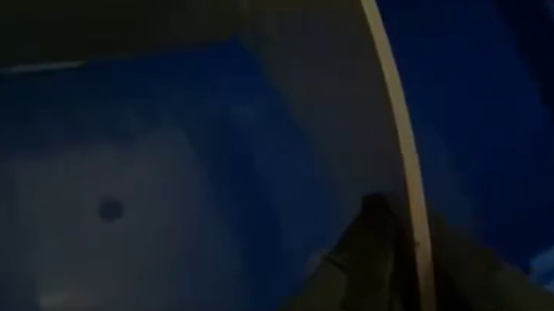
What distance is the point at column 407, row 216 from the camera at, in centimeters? 8.5
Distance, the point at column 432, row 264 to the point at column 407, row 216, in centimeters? 1.1
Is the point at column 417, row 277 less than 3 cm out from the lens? no
